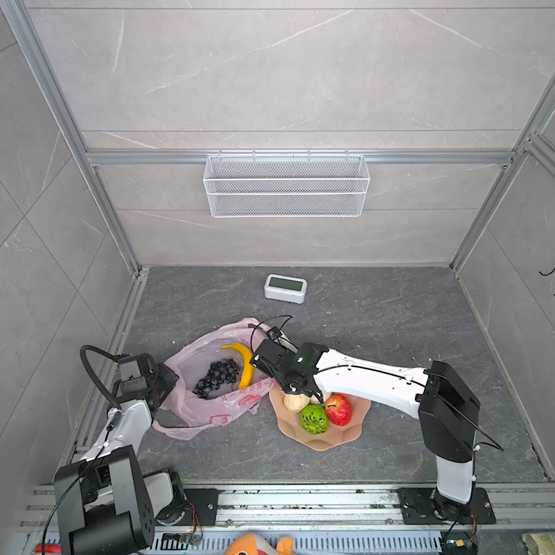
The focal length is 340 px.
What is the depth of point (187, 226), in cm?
113.8
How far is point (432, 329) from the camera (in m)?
1.062
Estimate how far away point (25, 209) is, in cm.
74.4
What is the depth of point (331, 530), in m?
0.724
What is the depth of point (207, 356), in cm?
98.2
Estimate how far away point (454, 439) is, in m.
0.460
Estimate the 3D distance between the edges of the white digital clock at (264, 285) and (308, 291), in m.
0.147
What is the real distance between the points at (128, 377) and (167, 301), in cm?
47.2
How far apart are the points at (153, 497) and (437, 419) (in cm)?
46.8
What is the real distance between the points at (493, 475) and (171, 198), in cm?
114.2
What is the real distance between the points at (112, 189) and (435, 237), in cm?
107.8
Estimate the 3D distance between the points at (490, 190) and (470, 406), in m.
0.804
